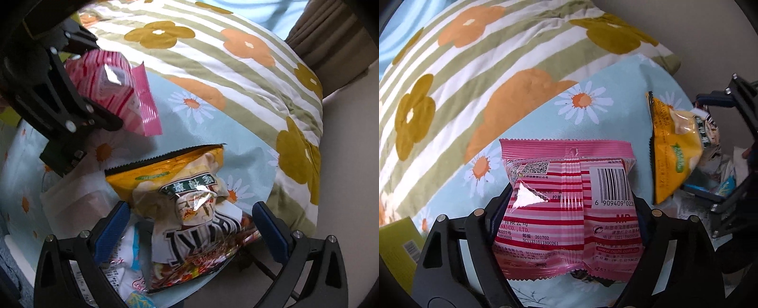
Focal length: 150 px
the pink packet @ (x=566, y=201) distance from viewpoint = 0.065 meters.
estimated depth of point (x=595, y=46) = 0.304 meters.
point (x=567, y=151) distance to camera = 0.098 meters.
farther of point (x=692, y=138) and point (x=663, y=205) = Point (x=663, y=205).
deeper of point (x=585, y=131) and point (x=542, y=211) = Point (x=585, y=131).
point (x=599, y=43) depth from viewpoint = 0.307 meters.
Distance (point (x=599, y=43), the pink packet @ (x=566, y=201)) = 0.386 meters.
point (x=663, y=205) → point (x=692, y=138) length = 0.082 meters.
